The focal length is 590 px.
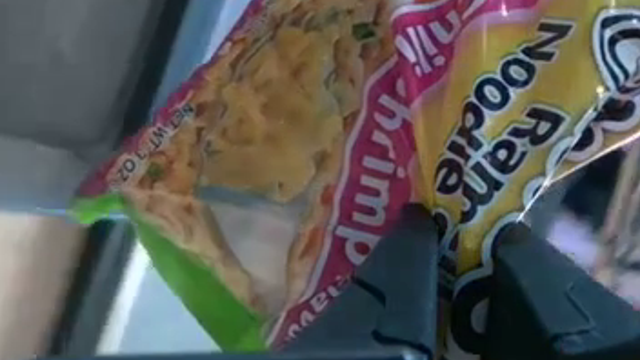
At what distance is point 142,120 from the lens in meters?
0.32

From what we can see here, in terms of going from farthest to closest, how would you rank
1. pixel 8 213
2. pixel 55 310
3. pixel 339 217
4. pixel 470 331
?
1. pixel 55 310
2. pixel 8 213
3. pixel 339 217
4. pixel 470 331

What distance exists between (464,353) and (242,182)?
2.62 inches

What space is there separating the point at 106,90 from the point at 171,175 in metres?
0.17

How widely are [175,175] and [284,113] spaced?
3.3 cm

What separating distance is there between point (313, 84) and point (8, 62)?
0.18m

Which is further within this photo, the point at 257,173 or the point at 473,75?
the point at 257,173

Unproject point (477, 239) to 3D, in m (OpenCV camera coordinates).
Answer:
(0.024, 0.009, 0.089)

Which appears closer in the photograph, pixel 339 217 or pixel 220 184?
pixel 339 217

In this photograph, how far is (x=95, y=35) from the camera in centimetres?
28.1

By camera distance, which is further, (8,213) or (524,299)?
(8,213)

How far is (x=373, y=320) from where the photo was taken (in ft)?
0.21

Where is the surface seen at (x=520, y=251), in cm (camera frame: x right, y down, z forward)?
(2.8, 1.0, 8.1)

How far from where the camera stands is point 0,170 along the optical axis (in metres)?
0.27

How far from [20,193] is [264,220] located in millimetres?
187

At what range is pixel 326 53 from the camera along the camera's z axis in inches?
5.02

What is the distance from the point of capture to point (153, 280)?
1.115 feet

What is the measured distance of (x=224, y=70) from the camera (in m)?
0.14

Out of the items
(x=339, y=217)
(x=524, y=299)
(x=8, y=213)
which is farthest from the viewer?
(x=8, y=213)

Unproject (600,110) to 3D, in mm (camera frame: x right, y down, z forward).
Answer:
(48, -12, 95)

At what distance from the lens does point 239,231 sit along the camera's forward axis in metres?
0.14

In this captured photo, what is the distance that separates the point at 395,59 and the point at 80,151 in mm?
222

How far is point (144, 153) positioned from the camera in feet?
0.50
